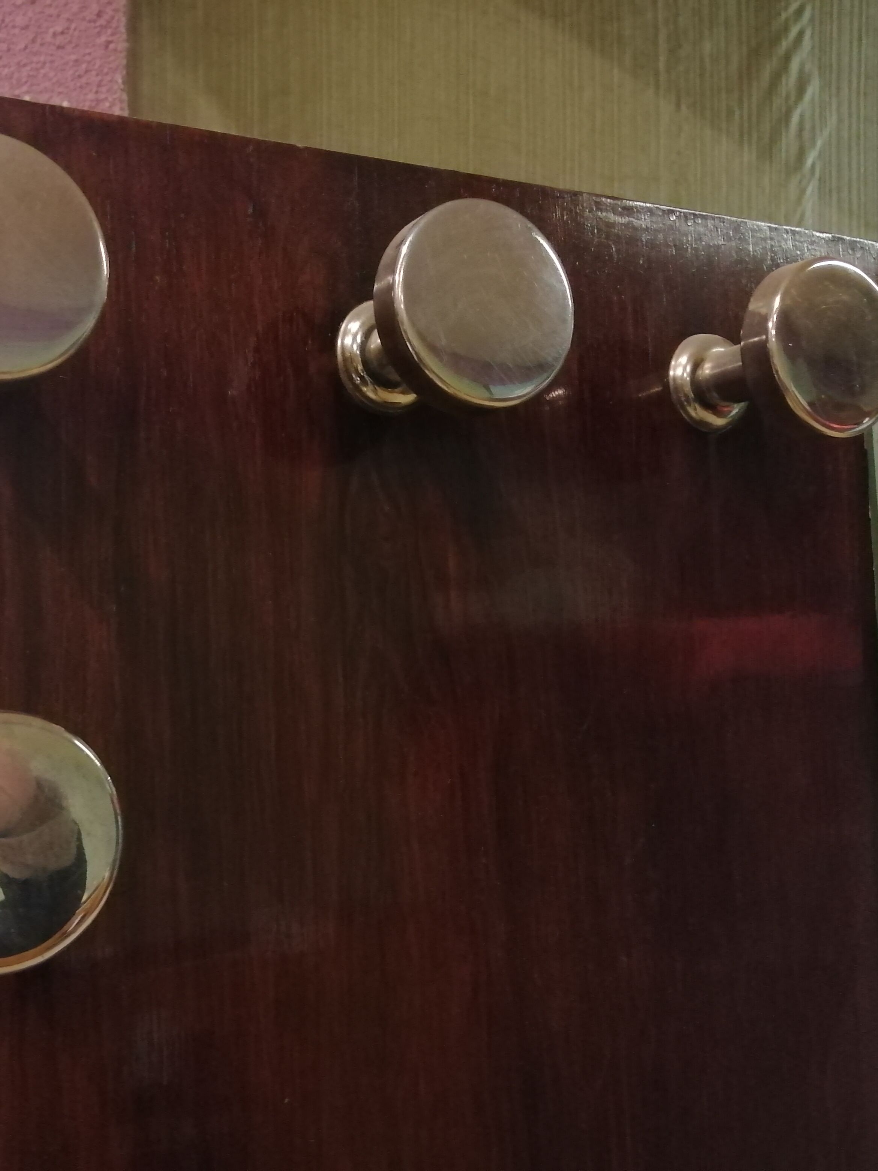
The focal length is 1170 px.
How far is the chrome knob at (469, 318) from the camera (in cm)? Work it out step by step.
Endpoints: (338, 330), (573, 328)
True size ≈ 7.5 cm
Apparent size = √((573 - 338)² + (330 - 328)²) = 235 px
Distance from the camera = focal length × true size / apparent size = 1170 × 7.5 / 235 = 37.3 cm
